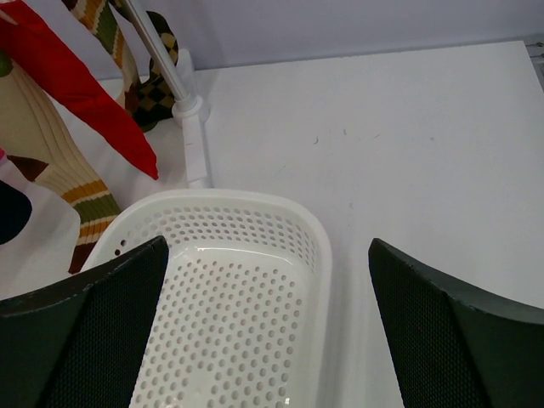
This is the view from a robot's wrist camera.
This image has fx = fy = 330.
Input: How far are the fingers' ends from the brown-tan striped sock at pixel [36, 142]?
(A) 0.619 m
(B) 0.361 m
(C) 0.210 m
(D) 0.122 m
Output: (B)
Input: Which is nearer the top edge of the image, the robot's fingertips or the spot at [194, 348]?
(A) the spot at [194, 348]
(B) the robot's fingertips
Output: (B)
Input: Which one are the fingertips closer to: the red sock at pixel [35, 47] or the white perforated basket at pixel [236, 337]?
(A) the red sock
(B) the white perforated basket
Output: (B)
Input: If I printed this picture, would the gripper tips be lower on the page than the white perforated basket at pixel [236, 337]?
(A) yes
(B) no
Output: (B)
